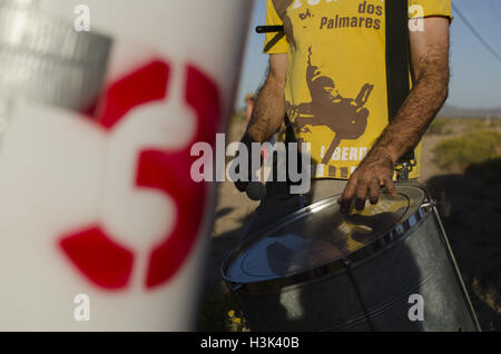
**Question:** Need to know how long the drum rim is before moving on. Answer in a sentence.
**Answer:** It's about 318 millimetres long.

**Question:** Figure out the length of the drum head. Answer in a sentence.
**Answer:** That's around 362 millimetres.

**Question:** Estimate the distance that separates the drum head at (x=320, y=237) and the drum rim at (x=334, y=264). Tell me briefly.
**Answer:** Roughly 182 millimetres.

